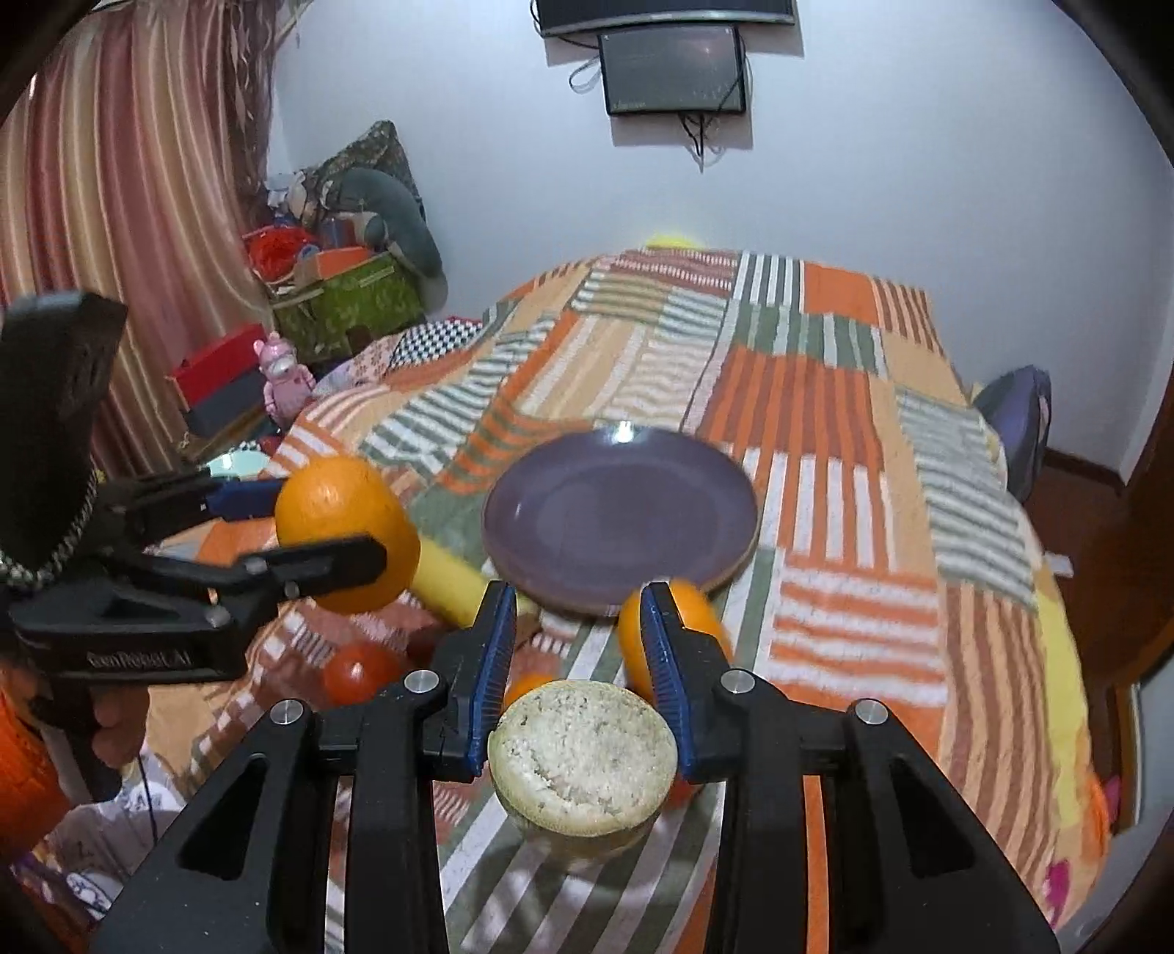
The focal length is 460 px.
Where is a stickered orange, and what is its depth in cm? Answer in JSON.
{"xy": [332, 498], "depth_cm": 14.7}
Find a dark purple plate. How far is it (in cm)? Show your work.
Pixel: (605, 511)
Endpoints: (487, 551), (750, 483)
Size in pixels = √((750 − 487)² + (551 − 483)²) = 272 px
Actual size ≈ 18.9 cm
Distance from the camera = focal length × actual size / size in pixels = 460 × 18.9 / 272 = 32.0 cm
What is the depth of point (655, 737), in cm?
7.9
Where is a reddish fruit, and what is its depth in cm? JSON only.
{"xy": [356, 671], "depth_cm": 20.5}
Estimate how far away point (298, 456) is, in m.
0.413
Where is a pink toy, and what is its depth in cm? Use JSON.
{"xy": [287, 379], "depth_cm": 86.5}
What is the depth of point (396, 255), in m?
1.422
